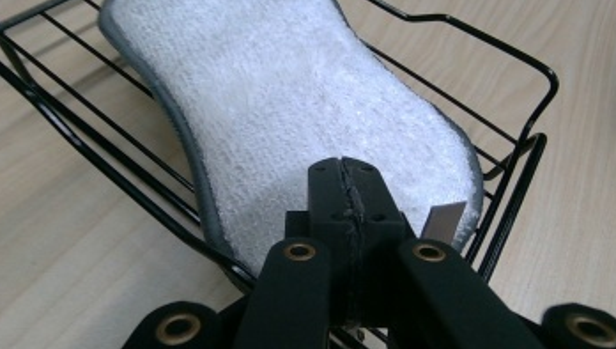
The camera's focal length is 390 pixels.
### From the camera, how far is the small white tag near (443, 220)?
roughly 96 millimetres

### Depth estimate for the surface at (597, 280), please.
roughly 180 millimetres

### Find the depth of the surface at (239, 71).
roughly 140 millimetres

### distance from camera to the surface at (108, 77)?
roughly 186 millimetres

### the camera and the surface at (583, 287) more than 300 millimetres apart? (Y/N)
N

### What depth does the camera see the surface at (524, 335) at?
roughly 52 millimetres

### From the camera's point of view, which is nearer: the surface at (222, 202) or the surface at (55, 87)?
the surface at (222, 202)

